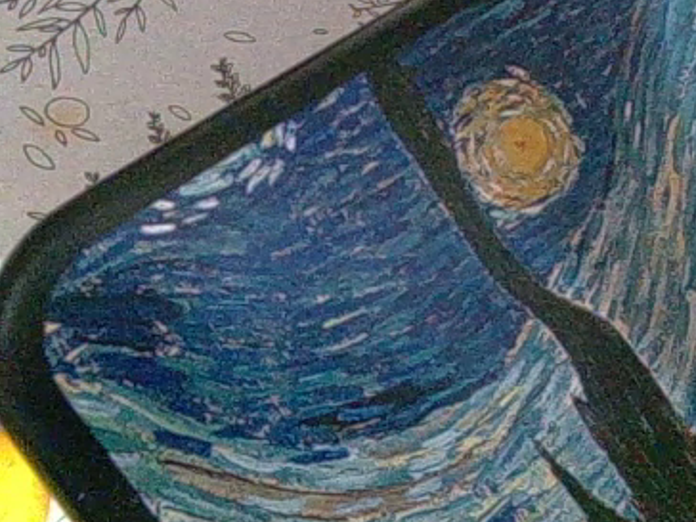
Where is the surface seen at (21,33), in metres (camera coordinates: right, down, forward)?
(-0.067, -0.047, 0.153)

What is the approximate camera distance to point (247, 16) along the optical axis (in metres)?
0.169

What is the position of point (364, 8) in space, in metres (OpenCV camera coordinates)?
(0.004, -0.062, 0.178)

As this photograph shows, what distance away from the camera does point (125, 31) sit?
0.523ft

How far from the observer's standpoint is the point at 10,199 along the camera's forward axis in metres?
0.148

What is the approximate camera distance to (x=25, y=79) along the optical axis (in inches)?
5.98

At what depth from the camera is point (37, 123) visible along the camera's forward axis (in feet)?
0.497

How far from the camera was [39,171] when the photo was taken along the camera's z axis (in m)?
0.150

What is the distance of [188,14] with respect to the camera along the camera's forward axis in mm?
164

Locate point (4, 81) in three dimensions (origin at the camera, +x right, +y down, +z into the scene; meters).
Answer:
(-0.069, -0.036, 0.151)

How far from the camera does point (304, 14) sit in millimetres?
173

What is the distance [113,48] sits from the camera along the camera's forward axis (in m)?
0.158
